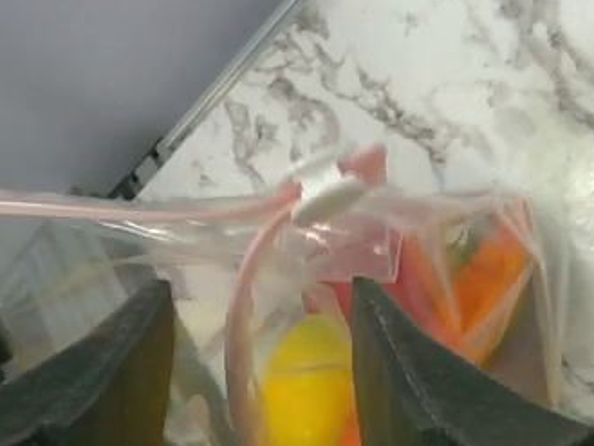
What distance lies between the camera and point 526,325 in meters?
0.404

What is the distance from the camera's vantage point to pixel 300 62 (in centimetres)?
53.7

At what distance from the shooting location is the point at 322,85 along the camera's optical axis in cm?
52.1

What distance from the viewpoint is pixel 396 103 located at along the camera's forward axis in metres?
0.483

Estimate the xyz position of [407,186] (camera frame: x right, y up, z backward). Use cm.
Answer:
(7.2, 2.4, -46.5)

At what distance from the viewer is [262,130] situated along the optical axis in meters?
0.543

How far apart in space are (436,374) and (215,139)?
492mm

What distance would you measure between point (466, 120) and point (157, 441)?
36.5 cm

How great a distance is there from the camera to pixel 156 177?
0.598m

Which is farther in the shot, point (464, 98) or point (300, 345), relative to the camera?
point (464, 98)

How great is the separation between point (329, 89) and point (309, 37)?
0.167ft

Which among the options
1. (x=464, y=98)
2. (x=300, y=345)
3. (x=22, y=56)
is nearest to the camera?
(x=300, y=345)

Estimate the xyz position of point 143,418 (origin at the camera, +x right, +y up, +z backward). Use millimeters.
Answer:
(-25, -32, -118)

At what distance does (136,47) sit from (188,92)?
73mm

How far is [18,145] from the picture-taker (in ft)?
1.895

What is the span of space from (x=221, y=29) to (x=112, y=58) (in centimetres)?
9.5

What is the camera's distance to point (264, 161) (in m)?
0.536

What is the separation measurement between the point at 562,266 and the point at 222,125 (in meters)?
0.286

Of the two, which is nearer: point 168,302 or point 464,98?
point 168,302

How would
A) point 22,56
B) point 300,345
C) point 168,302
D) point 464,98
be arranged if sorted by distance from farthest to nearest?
point 22,56 → point 464,98 → point 300,345 → point 168,302

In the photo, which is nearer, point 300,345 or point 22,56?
point 300,345

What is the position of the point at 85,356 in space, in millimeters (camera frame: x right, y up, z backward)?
(-30, -19, -100)

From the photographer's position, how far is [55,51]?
532 millimetres
